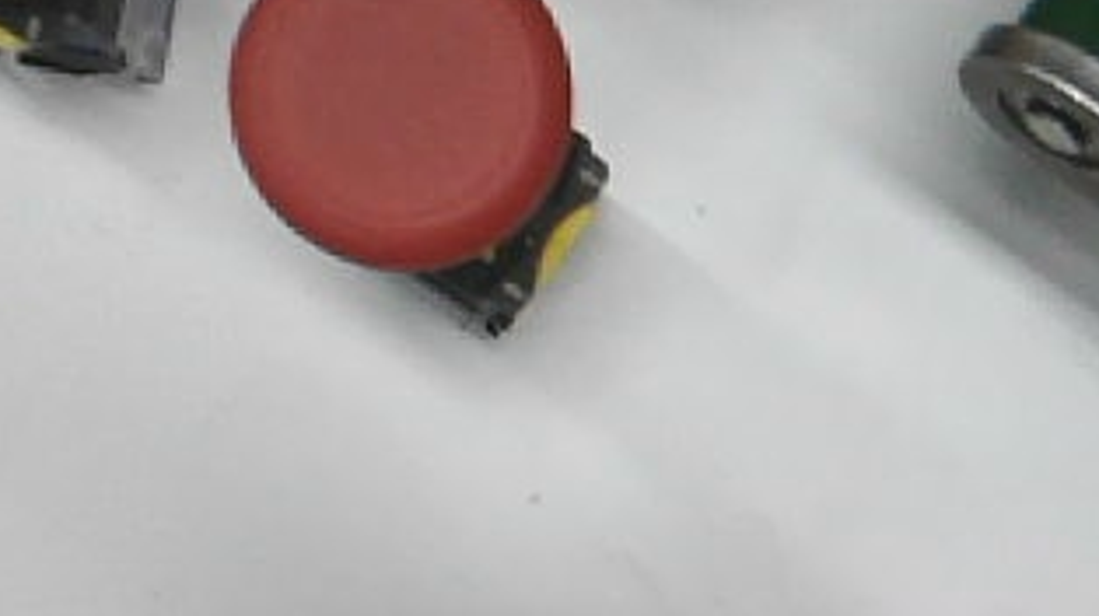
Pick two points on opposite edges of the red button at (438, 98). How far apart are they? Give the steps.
True size ≈ 3.7 cm
Opposite edges: (232, 98), (568, 98)
Apparent size = 568 - 232 = 336 px
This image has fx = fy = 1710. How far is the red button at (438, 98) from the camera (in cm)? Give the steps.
Depth = focal length × true size / apparent size = 1710 × 3.7 / 336 = 18.8 cm
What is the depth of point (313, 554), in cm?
26.2
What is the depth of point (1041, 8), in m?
0.203
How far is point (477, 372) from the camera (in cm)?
26.4
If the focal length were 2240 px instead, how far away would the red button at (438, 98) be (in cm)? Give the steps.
Depth = focal length × true size / apparent size = 2240 × 3.7 / 336 = 24.7 cm
